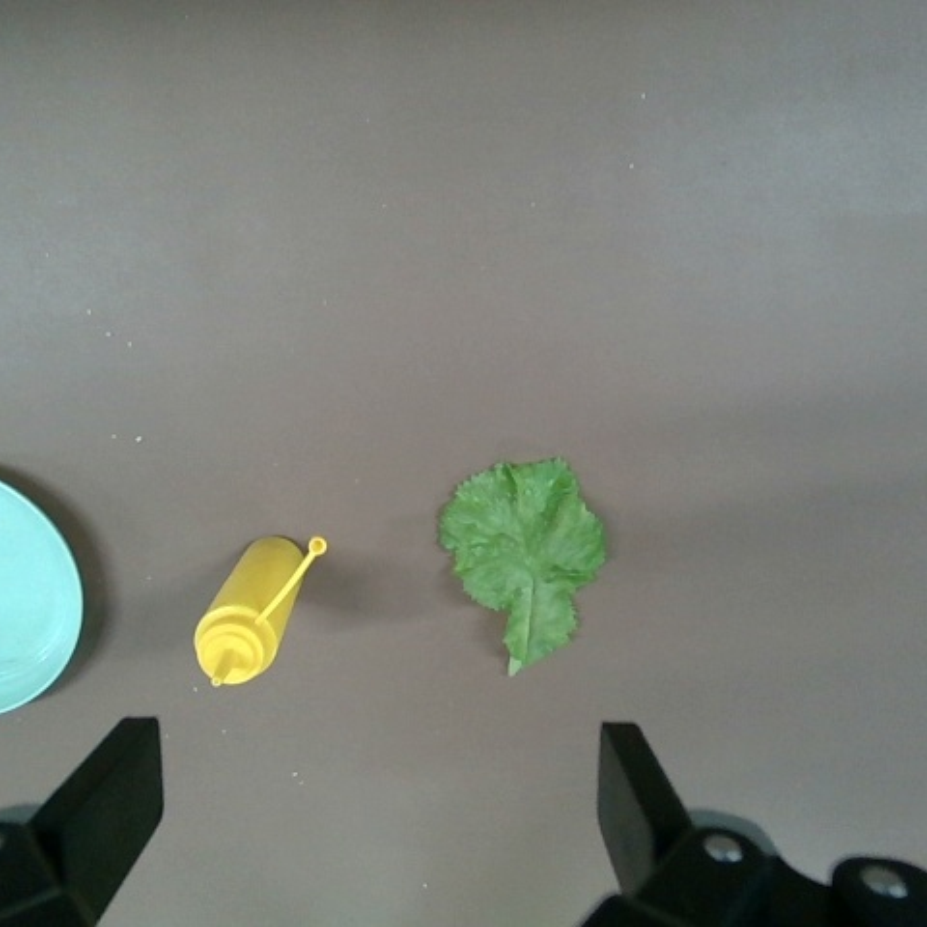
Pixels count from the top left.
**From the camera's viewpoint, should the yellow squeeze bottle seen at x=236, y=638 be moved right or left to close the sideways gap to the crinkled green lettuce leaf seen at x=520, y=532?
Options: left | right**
right

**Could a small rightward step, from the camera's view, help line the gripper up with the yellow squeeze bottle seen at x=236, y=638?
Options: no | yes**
no

